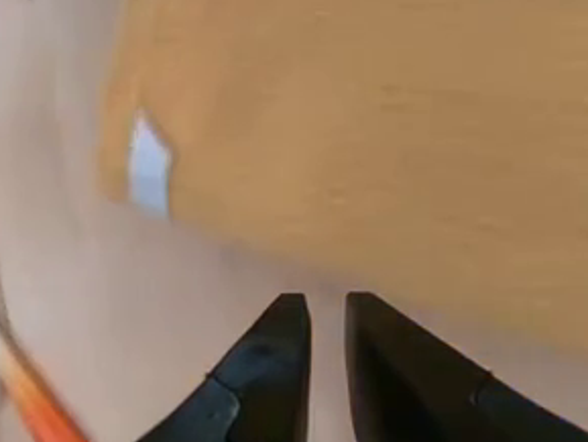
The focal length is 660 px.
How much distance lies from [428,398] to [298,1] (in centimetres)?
13.8

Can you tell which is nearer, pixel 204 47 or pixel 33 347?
pixel 204 47

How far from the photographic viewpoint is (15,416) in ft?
0.916

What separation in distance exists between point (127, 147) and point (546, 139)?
0.118 m

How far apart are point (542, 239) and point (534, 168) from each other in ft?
0.060

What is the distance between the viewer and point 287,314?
3.72 inches

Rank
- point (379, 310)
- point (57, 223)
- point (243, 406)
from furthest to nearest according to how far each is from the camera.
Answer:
point (57, 223) → point (379, 310) → point (243, 406)

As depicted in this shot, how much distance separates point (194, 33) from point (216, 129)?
0.029 metres

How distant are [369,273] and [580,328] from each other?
5.7 centimetres

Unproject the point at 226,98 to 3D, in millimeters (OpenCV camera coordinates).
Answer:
(-20, -35, 191)

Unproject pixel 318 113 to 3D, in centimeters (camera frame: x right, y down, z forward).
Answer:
(0.7, -3.0, 18.3)

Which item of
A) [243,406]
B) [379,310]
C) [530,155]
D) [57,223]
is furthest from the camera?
[57,223]

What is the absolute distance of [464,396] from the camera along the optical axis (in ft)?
0.233

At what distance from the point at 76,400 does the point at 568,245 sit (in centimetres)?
20.0

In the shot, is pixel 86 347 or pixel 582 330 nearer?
pixel 582 330

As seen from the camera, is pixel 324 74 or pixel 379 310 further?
pixel 324 74

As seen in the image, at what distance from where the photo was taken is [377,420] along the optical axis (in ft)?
0.296

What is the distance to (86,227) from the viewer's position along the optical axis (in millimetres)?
257

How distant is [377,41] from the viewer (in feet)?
0.578

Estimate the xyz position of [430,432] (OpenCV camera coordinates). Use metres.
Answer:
(0.014, 0.023, 0.071)

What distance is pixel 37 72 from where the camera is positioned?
10.05 inches

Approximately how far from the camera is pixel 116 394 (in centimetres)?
26.2

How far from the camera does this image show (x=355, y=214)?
0.183m
